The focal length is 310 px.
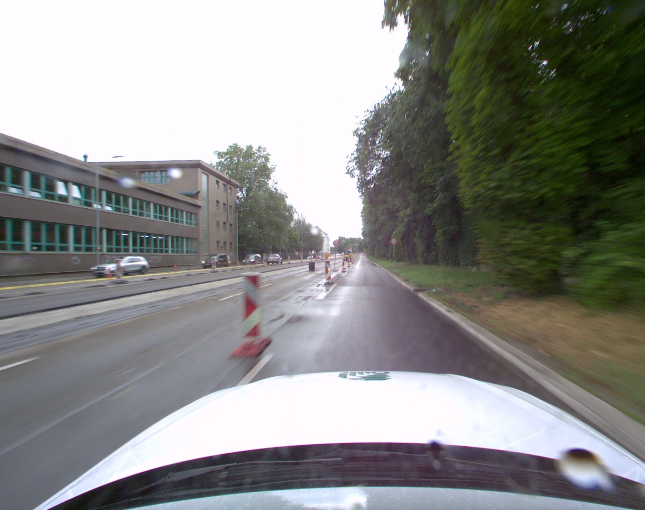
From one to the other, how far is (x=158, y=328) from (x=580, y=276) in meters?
8.28

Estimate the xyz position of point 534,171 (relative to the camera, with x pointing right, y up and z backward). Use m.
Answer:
(5.09, 1.96, -6.89)

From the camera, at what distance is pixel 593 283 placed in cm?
489

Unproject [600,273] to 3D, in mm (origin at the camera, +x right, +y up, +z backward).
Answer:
(4769, -310, -4808)

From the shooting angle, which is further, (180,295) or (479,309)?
(180,295)

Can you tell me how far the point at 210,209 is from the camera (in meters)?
56.9

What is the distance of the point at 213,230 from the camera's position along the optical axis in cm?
5787

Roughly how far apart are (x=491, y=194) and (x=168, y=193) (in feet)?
149

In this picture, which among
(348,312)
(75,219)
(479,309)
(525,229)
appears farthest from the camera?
(75,219)

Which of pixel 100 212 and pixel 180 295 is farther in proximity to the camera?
pixel 100 212

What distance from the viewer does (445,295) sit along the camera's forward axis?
9.23 meters

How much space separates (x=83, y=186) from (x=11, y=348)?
33.3 meters

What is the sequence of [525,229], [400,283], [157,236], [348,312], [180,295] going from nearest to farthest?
[525,229] < [348,312] < [180,295] < [400,283] < [157,236]

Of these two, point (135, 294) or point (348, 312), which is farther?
point (135, 294)

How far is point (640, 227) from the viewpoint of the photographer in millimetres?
4514

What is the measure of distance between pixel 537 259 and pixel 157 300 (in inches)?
449

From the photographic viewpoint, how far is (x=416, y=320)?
6.76m

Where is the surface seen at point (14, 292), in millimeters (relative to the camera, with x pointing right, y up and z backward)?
(-11737, -1420, -13653)

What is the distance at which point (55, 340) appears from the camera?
6.03m

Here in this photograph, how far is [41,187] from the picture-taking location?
116ft

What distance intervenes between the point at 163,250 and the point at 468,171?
44.1 m

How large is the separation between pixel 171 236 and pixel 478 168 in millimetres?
46157

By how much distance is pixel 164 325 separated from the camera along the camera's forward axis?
7.06 meters
